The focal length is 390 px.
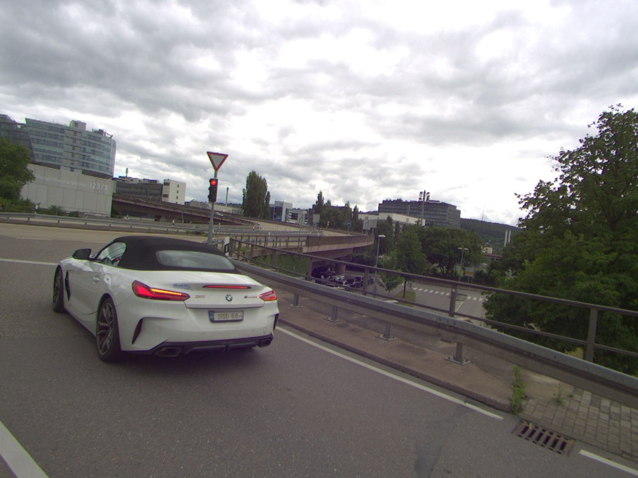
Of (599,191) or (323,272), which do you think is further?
(323,272)

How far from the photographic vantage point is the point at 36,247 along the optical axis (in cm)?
1464

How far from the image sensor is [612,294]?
1126 cm

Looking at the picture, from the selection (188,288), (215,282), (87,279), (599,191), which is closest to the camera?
(188,288)

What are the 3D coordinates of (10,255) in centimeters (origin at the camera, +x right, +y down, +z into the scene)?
(-871, 46, 1168)

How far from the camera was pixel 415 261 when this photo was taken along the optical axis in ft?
181

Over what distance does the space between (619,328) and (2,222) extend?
32878mm

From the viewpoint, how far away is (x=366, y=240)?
2441 inches

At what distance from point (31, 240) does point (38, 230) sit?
328 inches

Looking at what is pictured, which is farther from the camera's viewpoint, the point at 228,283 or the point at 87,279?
the point at 87,279

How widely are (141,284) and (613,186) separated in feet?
52.7

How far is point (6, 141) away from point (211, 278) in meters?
89.1

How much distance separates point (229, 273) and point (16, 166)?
8613 cm

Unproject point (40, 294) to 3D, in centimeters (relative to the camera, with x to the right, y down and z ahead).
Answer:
(-493, 95, 726)

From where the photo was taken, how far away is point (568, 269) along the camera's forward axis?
565 inches

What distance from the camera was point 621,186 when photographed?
16.4 meters

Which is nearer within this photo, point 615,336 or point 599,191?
point 615,336

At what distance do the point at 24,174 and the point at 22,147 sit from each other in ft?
16.0

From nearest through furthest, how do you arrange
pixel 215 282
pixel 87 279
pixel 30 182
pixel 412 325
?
pixel 215 282 < pixel 87 279 < pixel 412 325 < pixel 30 182

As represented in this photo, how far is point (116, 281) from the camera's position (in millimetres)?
4376

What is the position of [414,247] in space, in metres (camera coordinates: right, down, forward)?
(13.56, 1.21, 54.84)

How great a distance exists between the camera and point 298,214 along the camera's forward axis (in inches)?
2628

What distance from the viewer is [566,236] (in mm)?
13640
